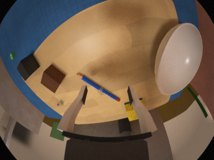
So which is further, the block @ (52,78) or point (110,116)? point (110,116)
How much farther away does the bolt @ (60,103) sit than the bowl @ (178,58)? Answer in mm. about 78 mm
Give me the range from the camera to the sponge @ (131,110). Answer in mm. about 189 mm
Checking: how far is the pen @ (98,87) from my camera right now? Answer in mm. about 164 mm
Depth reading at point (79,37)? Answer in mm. about 107 mm
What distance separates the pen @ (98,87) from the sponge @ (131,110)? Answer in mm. about 114 mm
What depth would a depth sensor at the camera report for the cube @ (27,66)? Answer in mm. about 95 mm
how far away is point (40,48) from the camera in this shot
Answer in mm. about 105 mm
